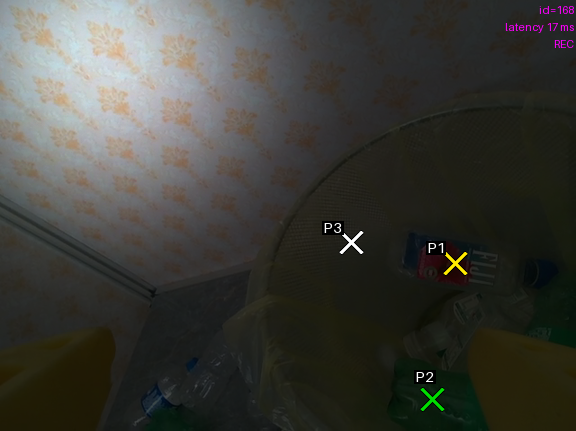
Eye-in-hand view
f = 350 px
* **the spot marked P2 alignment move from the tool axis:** 11.6 centimetres right, 19.4 centimetres down
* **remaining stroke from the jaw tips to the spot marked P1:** 21.6 centimetres
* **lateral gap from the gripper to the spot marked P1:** 15.9 centimetres right
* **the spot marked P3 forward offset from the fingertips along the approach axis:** 23.8 centimetres
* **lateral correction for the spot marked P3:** right
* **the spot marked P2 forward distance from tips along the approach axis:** 12.3 centimetres
